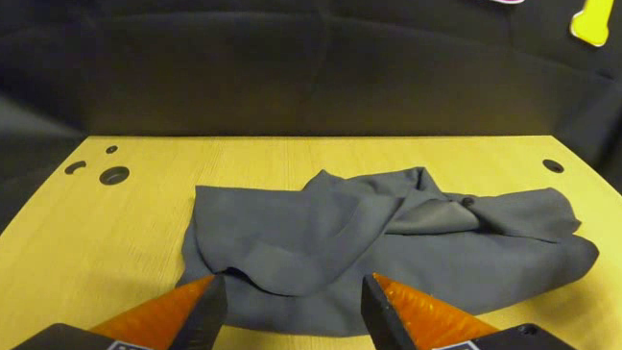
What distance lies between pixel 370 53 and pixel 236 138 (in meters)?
0.287

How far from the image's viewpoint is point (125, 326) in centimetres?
8.8

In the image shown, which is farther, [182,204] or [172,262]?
[182,204]

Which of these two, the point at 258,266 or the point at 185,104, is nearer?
the point at 258,266

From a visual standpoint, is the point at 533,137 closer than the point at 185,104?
No

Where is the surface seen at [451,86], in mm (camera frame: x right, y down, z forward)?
(246, -167, 471)

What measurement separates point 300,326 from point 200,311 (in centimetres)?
17.0

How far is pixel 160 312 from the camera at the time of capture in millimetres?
106

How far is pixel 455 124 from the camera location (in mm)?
550

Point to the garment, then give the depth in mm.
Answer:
(382, 244), 354 mm

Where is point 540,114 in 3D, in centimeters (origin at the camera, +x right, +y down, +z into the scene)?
(52.4, -13.5, 54.1)

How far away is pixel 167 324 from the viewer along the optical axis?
0.097 metres

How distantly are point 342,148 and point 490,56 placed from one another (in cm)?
32.4

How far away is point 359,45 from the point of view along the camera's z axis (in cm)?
40.4

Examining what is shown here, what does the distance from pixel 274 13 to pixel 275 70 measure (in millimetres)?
101

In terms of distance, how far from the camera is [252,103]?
479mm

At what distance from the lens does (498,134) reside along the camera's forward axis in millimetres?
581

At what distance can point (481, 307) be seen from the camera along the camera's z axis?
26.9cm
